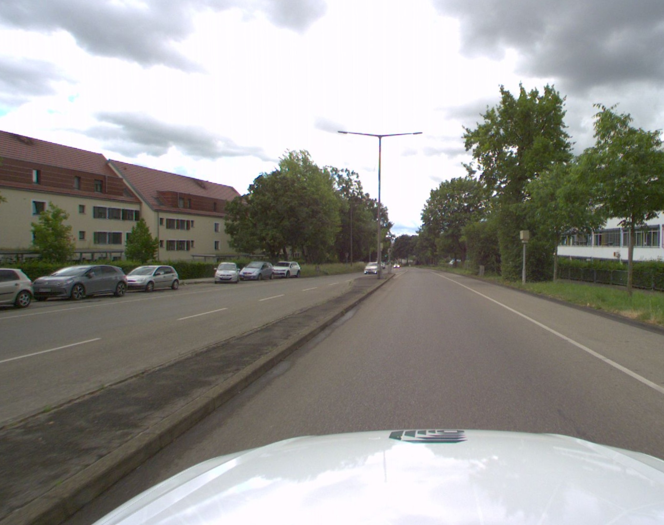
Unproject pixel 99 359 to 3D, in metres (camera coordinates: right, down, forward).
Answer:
(-3.65, 1.55, 8.42)

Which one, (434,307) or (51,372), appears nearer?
(51,372)

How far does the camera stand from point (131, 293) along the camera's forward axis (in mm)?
26991

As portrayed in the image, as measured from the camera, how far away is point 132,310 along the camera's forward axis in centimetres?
1712

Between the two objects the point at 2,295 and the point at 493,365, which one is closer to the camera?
the point at 493,365

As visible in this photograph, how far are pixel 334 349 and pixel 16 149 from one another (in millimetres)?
56695

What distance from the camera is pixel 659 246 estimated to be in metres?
40.7

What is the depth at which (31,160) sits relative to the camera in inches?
2122

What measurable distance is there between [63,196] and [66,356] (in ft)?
165

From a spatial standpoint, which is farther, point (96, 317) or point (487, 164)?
point (487, 164)

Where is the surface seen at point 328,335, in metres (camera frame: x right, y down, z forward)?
(0.02, 1.48, 9.65)

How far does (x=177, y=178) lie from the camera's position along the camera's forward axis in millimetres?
75171

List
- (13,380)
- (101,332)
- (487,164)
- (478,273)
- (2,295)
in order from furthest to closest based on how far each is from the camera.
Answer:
1. (478,273)
2. (487,164)
3. (2,295)
4. (101,332)
5. (13,380)

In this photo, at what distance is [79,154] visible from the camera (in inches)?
2426

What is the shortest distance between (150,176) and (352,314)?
6209 cm

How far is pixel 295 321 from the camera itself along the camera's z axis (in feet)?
37.1

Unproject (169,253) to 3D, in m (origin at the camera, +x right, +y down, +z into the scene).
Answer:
(-20.21, -1.18, 65.20)

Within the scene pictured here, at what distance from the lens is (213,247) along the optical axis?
74144mm

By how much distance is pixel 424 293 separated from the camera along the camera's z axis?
68.1 feet

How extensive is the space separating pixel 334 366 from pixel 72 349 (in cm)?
544

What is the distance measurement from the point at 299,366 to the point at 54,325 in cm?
922

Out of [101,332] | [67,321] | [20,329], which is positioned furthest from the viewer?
[67,321]

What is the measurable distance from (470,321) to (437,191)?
196 ft
